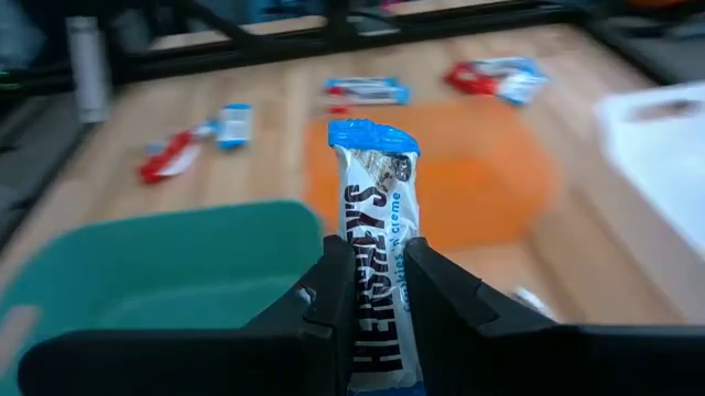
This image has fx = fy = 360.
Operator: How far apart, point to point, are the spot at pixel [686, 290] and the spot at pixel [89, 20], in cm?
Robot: roughly 73.2 centimeters
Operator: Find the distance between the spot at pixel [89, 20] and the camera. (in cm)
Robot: roughly 51.3 centimeters
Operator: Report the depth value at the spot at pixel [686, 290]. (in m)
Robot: roughly 0.227 meters
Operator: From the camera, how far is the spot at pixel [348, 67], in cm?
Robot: roughly 54.3 centimeters
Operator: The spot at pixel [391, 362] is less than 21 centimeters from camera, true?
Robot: yes
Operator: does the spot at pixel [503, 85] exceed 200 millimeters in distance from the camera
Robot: yes
